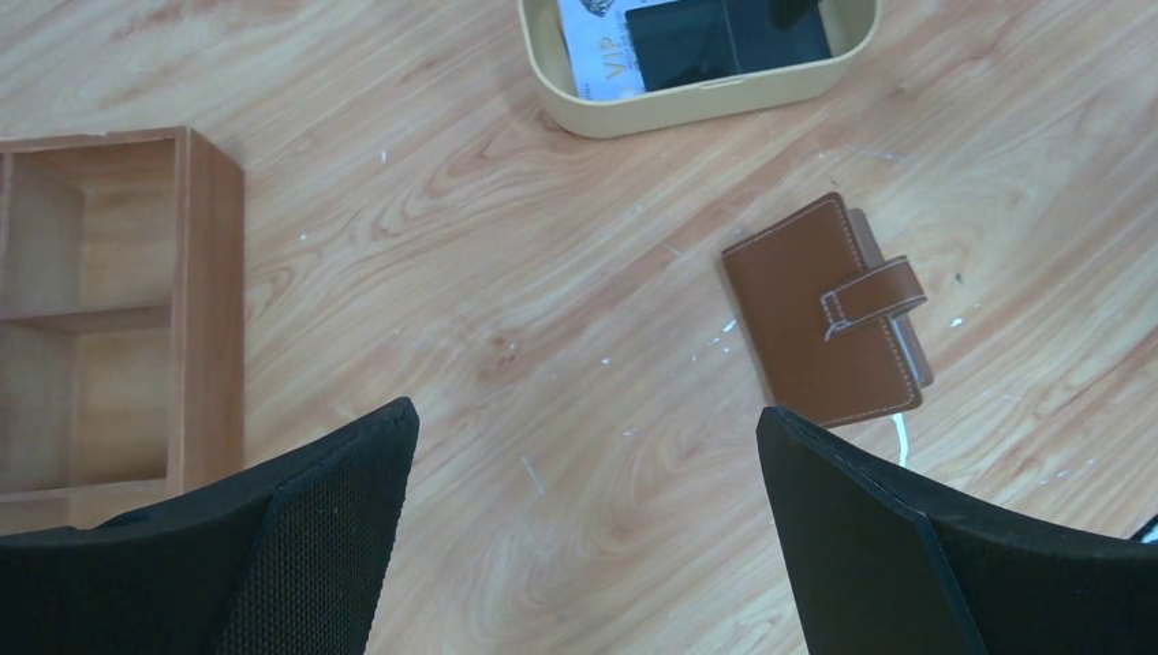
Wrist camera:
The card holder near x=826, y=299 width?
approximately 87 millimeters
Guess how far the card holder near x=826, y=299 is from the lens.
approximately 279 millimeters
